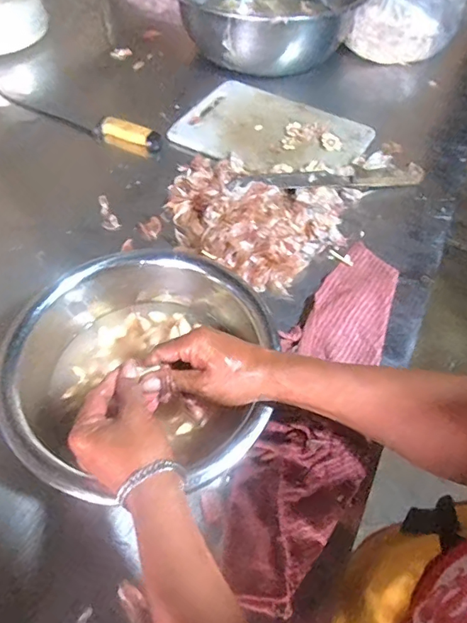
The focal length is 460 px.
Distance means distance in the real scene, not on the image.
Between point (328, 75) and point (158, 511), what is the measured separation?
0.963 meters

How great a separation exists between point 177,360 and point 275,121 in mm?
619

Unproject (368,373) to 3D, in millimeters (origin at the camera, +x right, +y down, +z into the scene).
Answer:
(123, 56, 427)

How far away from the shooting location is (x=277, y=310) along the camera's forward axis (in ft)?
2.152

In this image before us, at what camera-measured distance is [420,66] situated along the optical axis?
1019mm

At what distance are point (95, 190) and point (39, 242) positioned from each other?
0.137 m

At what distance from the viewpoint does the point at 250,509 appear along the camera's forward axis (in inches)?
19.49

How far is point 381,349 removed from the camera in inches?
24.31

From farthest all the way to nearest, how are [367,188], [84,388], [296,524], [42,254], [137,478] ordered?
1. [367,188]
2. [42,254]
3. [84,388]
4. [296,524]
5. [137,478]

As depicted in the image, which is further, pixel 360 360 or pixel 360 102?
pixel 360 102

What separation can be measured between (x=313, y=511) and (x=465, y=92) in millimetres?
945

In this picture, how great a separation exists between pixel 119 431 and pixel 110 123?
67.1cm

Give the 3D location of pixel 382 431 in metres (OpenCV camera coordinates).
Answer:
(0.130, 0.104, 0.411)

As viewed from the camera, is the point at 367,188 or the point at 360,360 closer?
the point at 360,360

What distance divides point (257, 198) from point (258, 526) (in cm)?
45.9

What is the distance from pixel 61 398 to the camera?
1.760 ft

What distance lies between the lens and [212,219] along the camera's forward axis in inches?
27.54

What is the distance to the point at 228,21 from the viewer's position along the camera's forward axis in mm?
845

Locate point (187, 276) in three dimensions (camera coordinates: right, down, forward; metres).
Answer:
(-0.058, -0.044, 0.578)

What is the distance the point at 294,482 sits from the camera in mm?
505

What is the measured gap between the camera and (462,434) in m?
0.386

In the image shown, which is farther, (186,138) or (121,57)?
(121,57)

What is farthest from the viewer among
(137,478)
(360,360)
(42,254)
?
(42,254)
